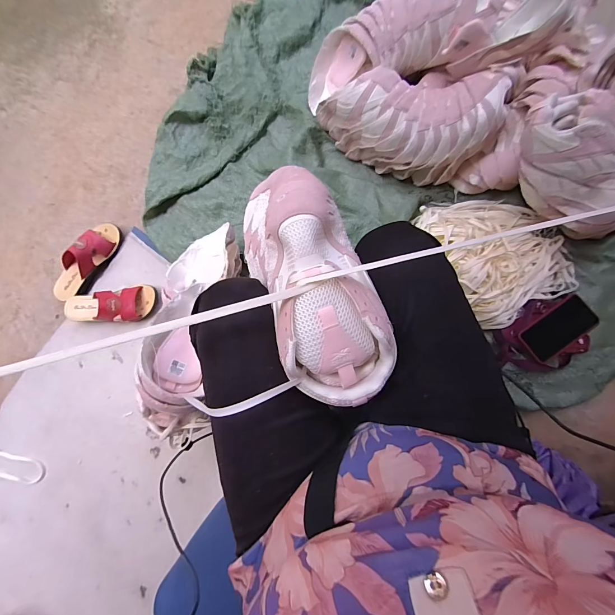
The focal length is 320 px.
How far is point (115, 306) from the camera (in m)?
0.74
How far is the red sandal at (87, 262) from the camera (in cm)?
80.6
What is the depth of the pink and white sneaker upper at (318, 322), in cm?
33.6
